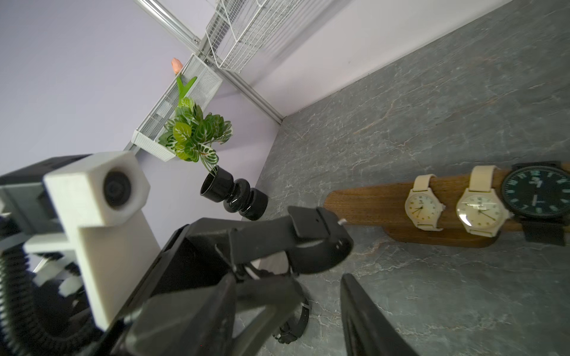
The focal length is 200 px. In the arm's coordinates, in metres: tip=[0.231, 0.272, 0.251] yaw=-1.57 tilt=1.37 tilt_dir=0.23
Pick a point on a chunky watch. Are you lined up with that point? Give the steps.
Chunky watch: pixel (481, 210)
Going straight down, the gripper lands at: (458, 347)
Offset right in the picture ≈ 0.084 m
Offset up in the picture ≈ 0.072 m
Picture right, in the arm's axes = (cos(yaw), sin(yaw)) = (cos(-1.57), sin(-1.57)) = (0.001, -1.000)
Picture up, in the arm's axes = (-sin(yaw), cos(yaw)) = (1.000, 0.001)
Move = offset right × picture right + offset up × picture up = 0.084 × (0.001, -1.000) + 0.072 × (1.000, 0.001) = (0.072, -0.084) m
New position = tip + move = (0.231, 0.272) + (0.072, -0.084) = (0.303, 0.188) m
Length of the move = √(0.072² + (-0.084)²) = 0.111 m
Lined up (within 0.02 m)? 0.111 ≥ 0.02, so no
